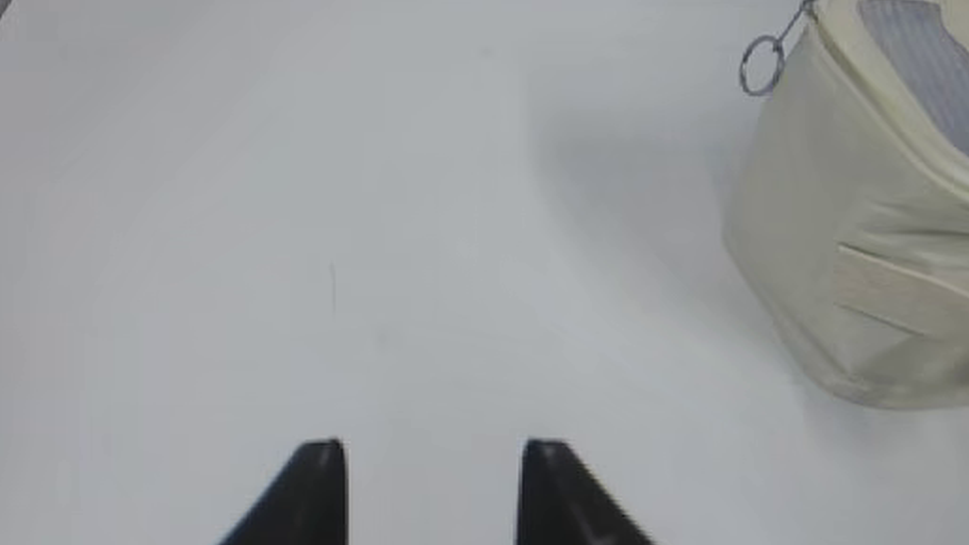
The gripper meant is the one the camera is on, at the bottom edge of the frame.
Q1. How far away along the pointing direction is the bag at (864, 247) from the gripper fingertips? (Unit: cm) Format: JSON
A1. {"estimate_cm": 25.5}

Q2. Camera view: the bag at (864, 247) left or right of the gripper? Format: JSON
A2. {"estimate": "right"}

